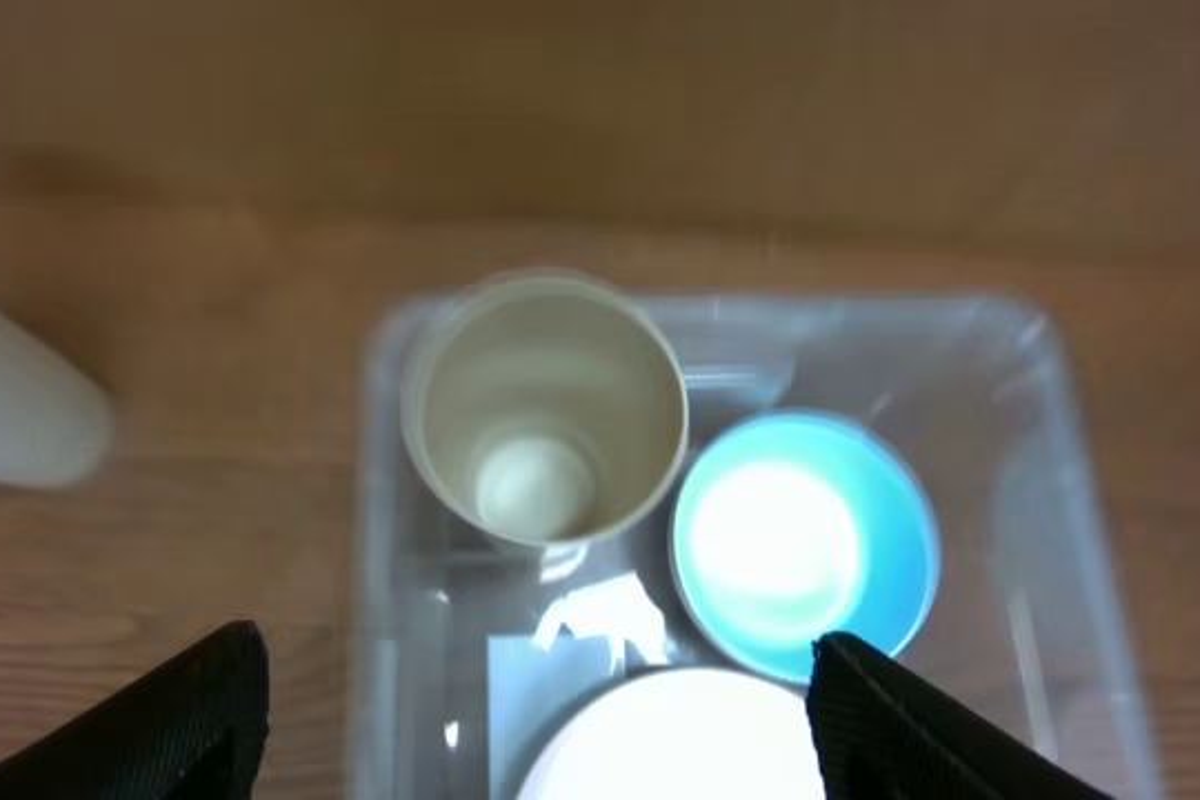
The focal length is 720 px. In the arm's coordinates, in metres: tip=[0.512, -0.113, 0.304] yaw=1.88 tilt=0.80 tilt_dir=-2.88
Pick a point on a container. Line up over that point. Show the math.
Container: pixel (501, 634)
Spot straight below the gripper: (509, 656)
Offset right in the image ≈ -0.005 m
Offset up in the image ≈ 0.011 m
Image right, in the arm's axes = (cos(yaw), sin(yaw)) = (cos(1.88), sin(1.88)) = (-0.304, 0.953)
Image up, in the arm's axes = (-sin(yaw), cos(yaw)) = (-0.953, -0.304)
Move = offset right · image right + offset up · image up = -0.005 · (-0.304, 0.953) + 0.011 · (-0.953, -0.304) = (-0.009, -0.008) m
Target = tip + move = (0.512, -0.113) + (-0.009, -0.008) = (0.503, -0.121) m
Length of the move = √((-0.009)² + (-0.008)²) = 0.012 m
Lined up before moving (within 0.02 m)? 0.012 < 0.02, so yes
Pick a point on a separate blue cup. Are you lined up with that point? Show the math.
Separate blue cup: pixel (805, 552)
Spot straight below the gripper: (509, 656)
Offset right in the image ≈ 0.149 m
Offset up in the image ≈ 0.052 m
Image right, in the arm's axes = (cos(yaw), sin(yaw)) = (cos(1.88), sin(1.88)) = (-0.304, 0.953)
Image up, in the arm's axes = (-sin(yaw), cos(yaw)) = (-0.953, -0.304)
Move = offset right · image right + offset up · image up = 0.149 · (-0.304, 0.953) + 0.052 · (-0.953, -0.304) = (-0.095, 0.126) m
Target = tip + move = (0.512, -0.113) + (-0.095, 0.126) = (0.417, 0.013) m
Length of the move = √((-0.095)² + 0.126²) = 0.158 m
Lined up (within 0.02 m)? 0.158 ≥ 0.02, so no
